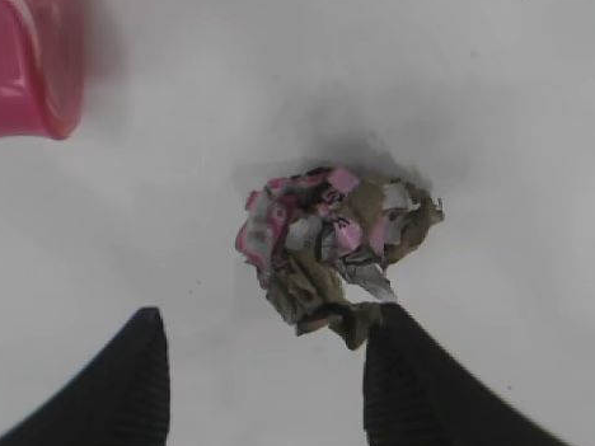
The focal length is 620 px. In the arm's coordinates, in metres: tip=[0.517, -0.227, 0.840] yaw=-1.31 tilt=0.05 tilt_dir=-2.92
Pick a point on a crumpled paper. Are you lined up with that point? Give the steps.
Crumpled paper: at (333, 244)
Going straight down, the gripper lands at: (261, 241)
Offset right in the picture ~ 0.019 m
Offset up in the picture ~ -0.006 m
Picture right, in the arm's axes = (cos(yaw), sin(yaw)) = (cos(-1.31), sin(-1.31)) = (0.258, -0.966)
Picture up, in the arm's axes = (-sin(yaw), cos(yaw)) = (0.966, 0.258)
Move = offset right * picture right + offset up * picture up = 0.019 * (0.258, -0.966) + (-0.006) * (0.966, 0.258) = (-0.001, -0.020) m
Goal = tip + move = (0.517, -0.227) + (-0.001, -0.020) = (0.516, -0.247) m
Length of the move = sqrt((-0.001)**2 + (-0.020)**2) = 0.02002 m
Lined up (within 0.02 m)? 0.02002 >= 0.02, so no
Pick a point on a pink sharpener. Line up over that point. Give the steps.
Pink sharpener: at (15, 43)
Going straight down, the gripper lands at: (261, 241)
Offset right in the picture ~ -0.046 m
Offset up in the picture ~ 0.048 m
Picture right, in the arm's axes = (cos(yaw), sin(yaw)) = (cos(-1.31), sin(-1.31)) = (0.258, -0.966)
Picture up, in the arm's axes = (-sin(yaw), cos(yaw)) = (0.966, 0.258)
Move = offset right * picture right + offset up * picture up = -0.046 * (0.258, -0.966) + 0.048 * (0.966, 0.258) = (0.035, 0.057) m
Goal = tip + move = (0.517, -0.227) + (0.035, 0.057) = (0.552, -0.170) m
Length of the move = sqrt(0.035**2 + 0.057**2) = 0.067 m
Lined up before moving (within 0.02 m)? 0.067 >= 0.02, so no
